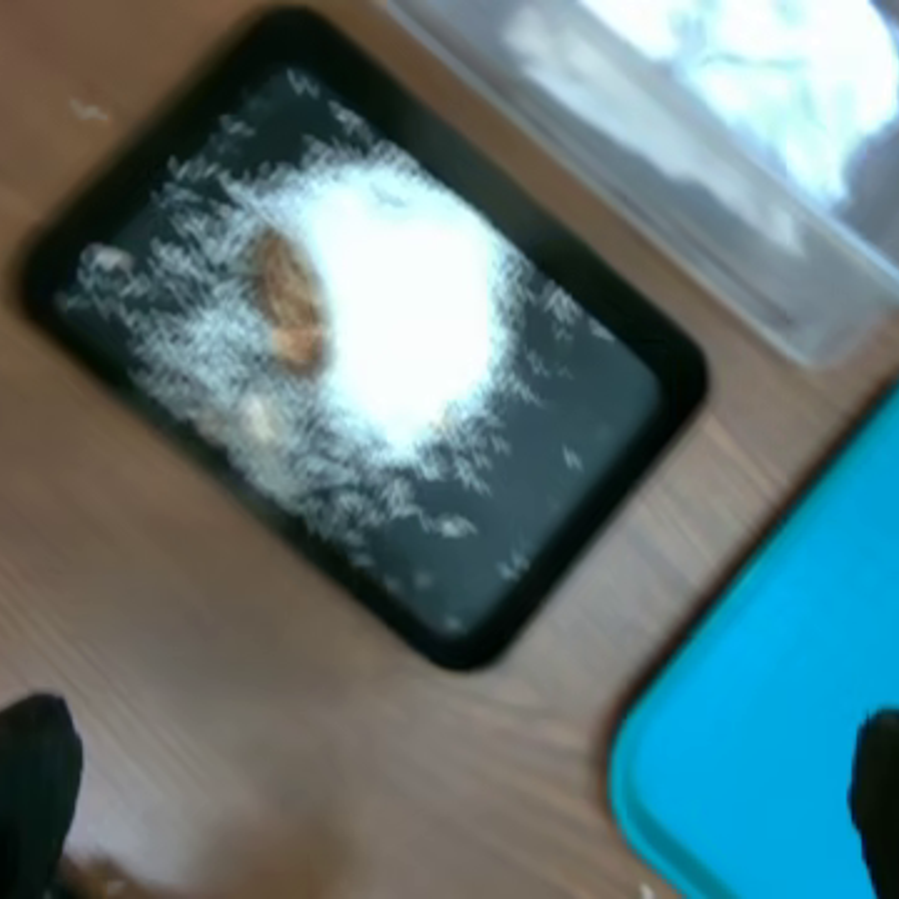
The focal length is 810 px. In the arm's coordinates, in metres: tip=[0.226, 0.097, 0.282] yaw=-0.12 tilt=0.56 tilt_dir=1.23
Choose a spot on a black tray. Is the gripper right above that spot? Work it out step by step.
Black tray: pixel (463, 540)
Where the gripper would land: (383, 575)
Error right in the image ≈ 0.037 m
Error up in the image ≈ 0.016 m
Image right, in the arm's axes = (cos(yaw), sin(yaw)) = (cos(-0.12), sin(-0.12)) = (0.993, -0.120)
Image up, in the arm's axes = (-sin(yaw), cos(yaw)) = (0.120, 0.993)
Move = error right × image right + error up × image up = 0.037 × (0.993, -0.120) + 0.016 × (0.120, 0.993) = (0.039, 0.011) m
New position = tip + move = (0.226, 0.097) + (0.039, 0.011) = (0.265, 0.108) m
Length of the move = √(0.039² + 0.011²) = 0.041 m
Lined up (within 0.02 m)? 0.041 ≥ 0.02, so no
